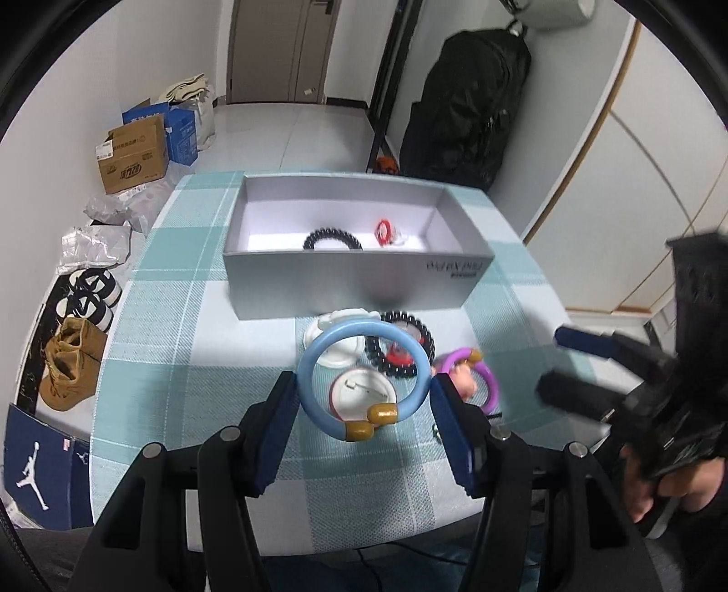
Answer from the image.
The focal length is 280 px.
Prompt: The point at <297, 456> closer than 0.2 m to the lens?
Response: Yes.

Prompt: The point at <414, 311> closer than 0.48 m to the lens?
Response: Yes.

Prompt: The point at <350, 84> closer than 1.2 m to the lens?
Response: No.

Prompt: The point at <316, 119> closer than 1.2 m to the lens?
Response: No.

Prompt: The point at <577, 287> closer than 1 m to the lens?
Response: Yes.

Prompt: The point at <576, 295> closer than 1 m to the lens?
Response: Yes.

